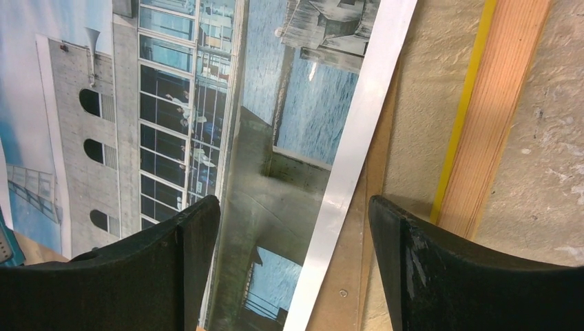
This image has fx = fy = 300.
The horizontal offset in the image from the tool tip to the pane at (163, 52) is 7.2 cm left.
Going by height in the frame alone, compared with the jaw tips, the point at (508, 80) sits higher.
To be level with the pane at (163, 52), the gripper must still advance 7.0 cm.
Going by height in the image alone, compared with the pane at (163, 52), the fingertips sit lower.
